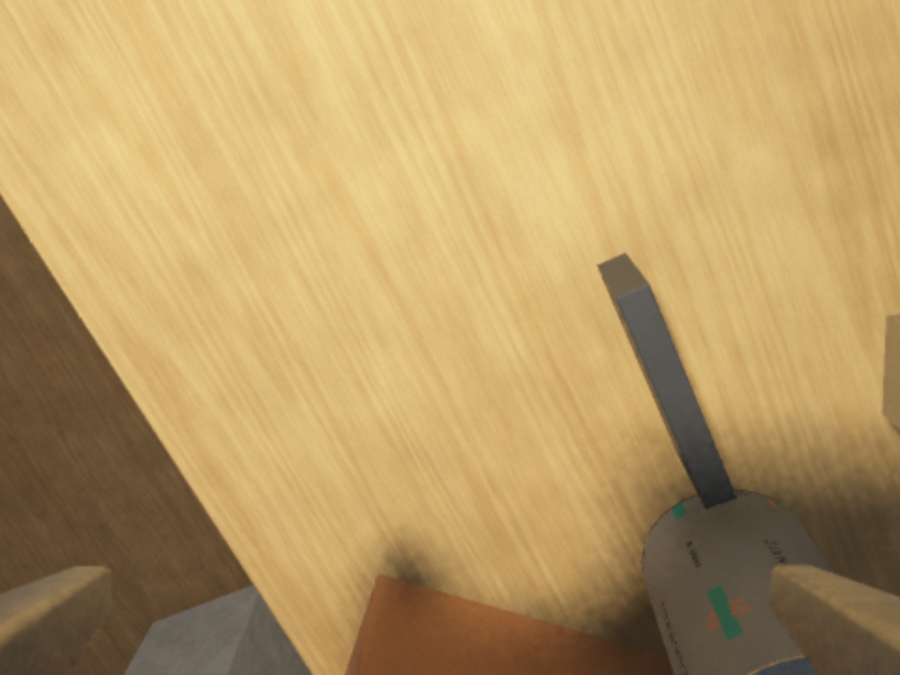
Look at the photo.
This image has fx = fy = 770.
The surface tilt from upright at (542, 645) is 0 deg.
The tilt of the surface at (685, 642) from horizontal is 90 deg.
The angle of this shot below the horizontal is 70 deg.
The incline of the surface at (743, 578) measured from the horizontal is 90 deg.
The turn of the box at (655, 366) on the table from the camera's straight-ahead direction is 30 deg.
